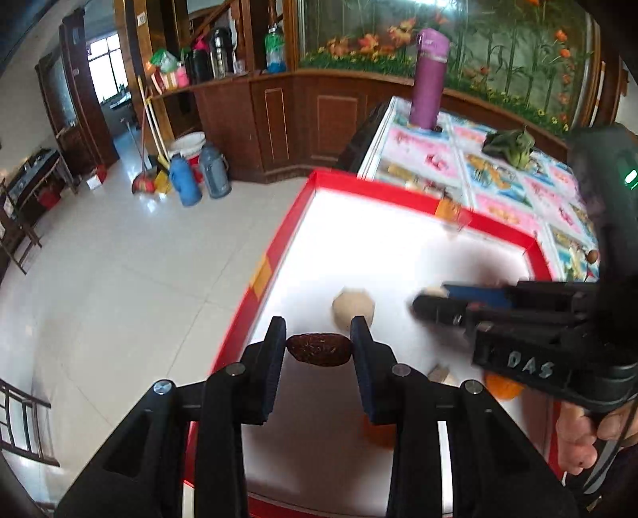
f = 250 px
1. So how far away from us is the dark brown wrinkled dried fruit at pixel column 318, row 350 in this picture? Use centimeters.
10.9 cm
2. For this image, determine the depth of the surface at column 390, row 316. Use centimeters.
16.3 cm
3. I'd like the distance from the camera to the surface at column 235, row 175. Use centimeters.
154.8 cm
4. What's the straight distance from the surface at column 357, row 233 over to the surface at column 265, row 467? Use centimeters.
19.0 cm
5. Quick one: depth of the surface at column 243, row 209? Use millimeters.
1400 mm
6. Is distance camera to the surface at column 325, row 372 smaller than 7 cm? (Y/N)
N
